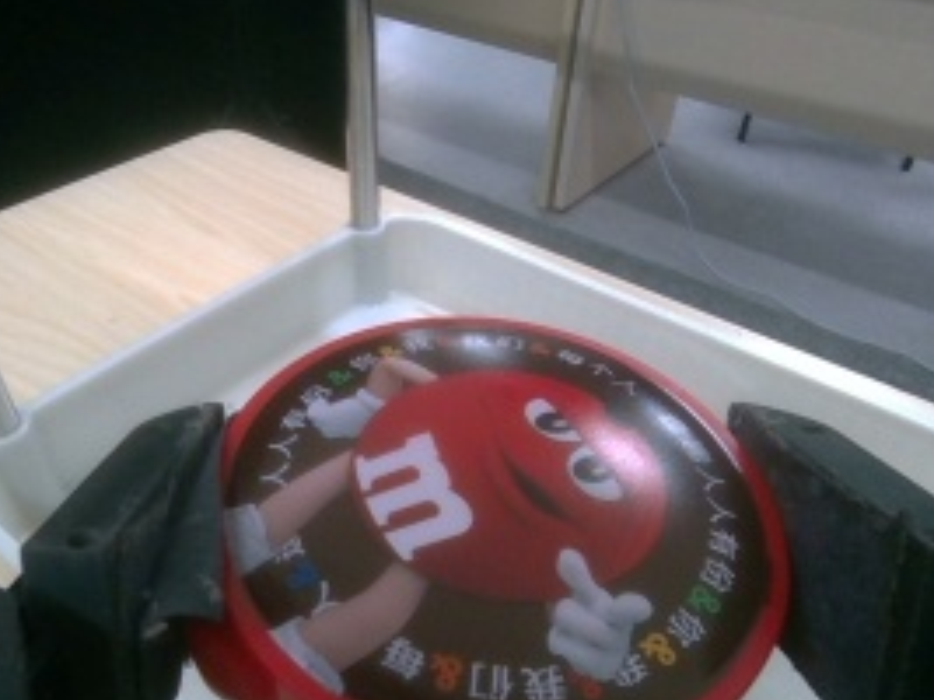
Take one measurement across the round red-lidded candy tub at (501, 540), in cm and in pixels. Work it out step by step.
Physical span ≈ 5.8 cm
Edge pixels: (229, 566), (785, 566)
Span in pixels = 785 − 229 = 556 px
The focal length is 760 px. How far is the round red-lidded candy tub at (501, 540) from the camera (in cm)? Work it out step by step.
Depth = focal length × physical span ÷ span in pixels = 760 × 5.8 ÷ 556 = 7.9 cm
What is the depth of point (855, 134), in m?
1.502
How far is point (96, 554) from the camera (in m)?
0.064
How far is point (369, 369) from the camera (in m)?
0.095
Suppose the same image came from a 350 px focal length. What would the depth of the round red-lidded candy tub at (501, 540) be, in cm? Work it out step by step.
Depth = focal length × physical span ÷ span in pixels = 350 × 5.8 ÷ 556 = 3.7 cm
